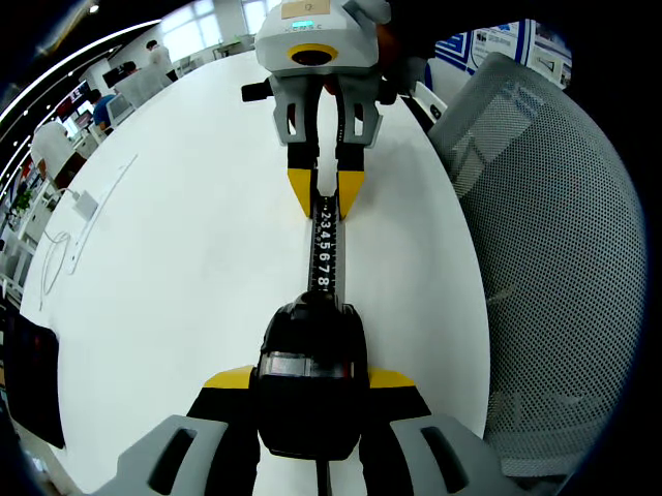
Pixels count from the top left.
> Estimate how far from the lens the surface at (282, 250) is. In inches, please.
7.5 in.
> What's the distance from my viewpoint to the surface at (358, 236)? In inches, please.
7.6 in.
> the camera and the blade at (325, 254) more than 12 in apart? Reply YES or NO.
NO.
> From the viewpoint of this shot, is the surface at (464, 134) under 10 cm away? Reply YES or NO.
NO.
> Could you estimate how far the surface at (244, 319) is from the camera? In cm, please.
16.4 cm.
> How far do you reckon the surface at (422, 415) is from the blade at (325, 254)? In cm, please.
13.6 cm.
